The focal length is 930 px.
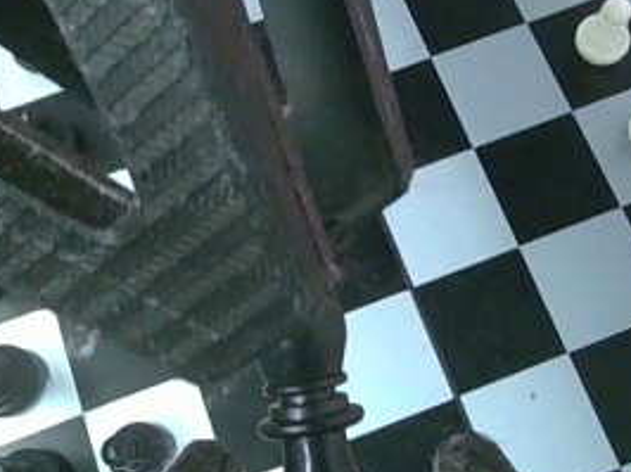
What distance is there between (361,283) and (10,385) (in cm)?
9.7

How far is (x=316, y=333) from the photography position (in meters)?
0.090

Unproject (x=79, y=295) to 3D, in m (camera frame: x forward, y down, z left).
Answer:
(0.077, 0.005, 0.019)

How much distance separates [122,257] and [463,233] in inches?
7.74

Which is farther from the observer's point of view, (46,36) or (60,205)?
(46,36)

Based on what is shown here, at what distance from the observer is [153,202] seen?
71mm

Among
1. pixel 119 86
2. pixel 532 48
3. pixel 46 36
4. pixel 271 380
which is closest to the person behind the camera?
pixel 119 86

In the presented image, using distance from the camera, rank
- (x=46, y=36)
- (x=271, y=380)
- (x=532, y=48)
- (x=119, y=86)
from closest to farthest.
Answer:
(x=119, y=86) < (x=271, y=380) < (x=46, y=36) < (x=532, y=48)

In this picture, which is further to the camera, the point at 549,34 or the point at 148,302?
the point at 549,34

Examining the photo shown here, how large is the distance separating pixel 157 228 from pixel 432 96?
0.692 ft

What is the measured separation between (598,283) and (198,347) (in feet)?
0.653

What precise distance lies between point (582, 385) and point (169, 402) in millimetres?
110

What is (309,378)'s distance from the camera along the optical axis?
0.089 m

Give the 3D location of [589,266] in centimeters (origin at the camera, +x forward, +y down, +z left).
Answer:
(25.8, 0.8, -7.6)

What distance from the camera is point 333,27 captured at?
97 mm

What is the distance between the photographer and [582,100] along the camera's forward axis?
270 mm

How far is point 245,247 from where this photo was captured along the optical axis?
0.235ft

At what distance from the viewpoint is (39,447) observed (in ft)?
0.834

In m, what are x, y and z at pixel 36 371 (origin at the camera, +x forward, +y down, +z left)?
(0.258, 0.036, 0.076)

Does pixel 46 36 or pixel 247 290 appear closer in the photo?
pixel 247 290

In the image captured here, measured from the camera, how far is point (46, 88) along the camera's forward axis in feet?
0.921

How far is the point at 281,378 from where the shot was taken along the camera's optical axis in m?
0.090
